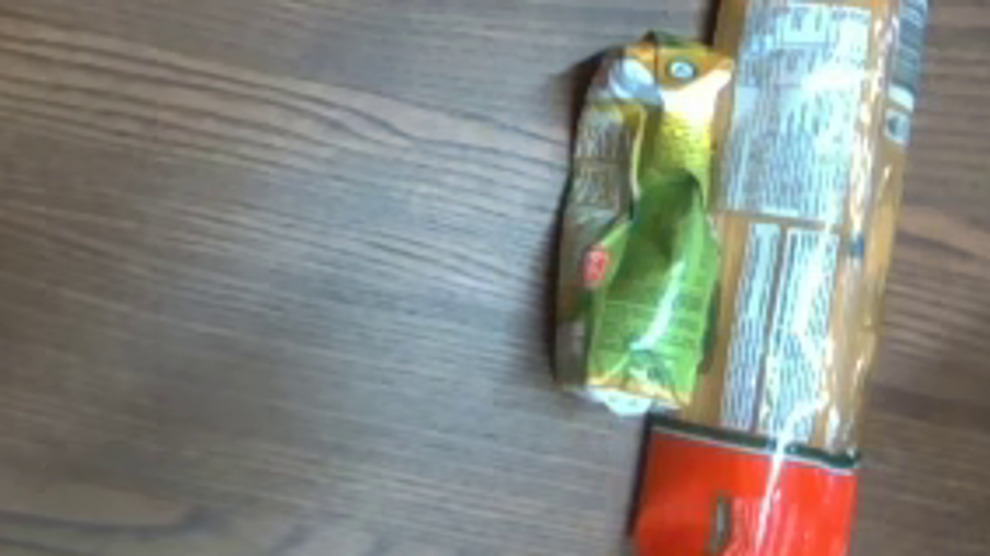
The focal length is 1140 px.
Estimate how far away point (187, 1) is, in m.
0.433
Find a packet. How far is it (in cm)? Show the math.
Location: (634, 316)
Opposite edges: (629, 414), (652, 37)
Size in the image = √((652 - 629)² + (414 - 37)²) = 378 px
Physical size ≈ 13.0 cm
Depth = focal length × physical size / size in the image = 1140 × 13.0 / 378 = 39.2 cm
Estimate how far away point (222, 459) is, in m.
0.421
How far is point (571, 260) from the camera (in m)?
0.411
